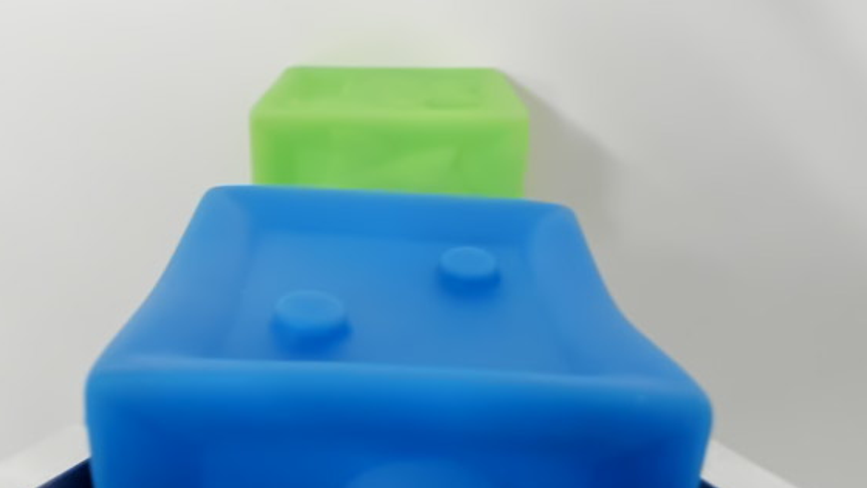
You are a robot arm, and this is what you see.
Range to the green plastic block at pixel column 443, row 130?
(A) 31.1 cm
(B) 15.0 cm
(B) 15.0 cm
